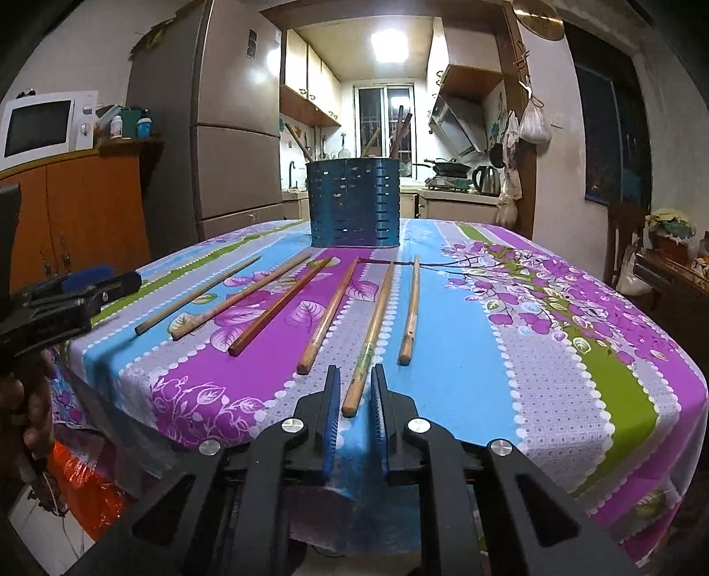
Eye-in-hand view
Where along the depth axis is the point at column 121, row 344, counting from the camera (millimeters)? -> Around 165 mm
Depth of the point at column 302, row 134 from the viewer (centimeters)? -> Around 275.8 cm
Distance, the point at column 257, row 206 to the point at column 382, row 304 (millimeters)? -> Around 1060 mm
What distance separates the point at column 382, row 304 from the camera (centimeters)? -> Around 21.6 cm
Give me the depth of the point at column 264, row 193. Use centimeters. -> Around 112.0 cm
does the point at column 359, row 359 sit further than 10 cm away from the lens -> Yes
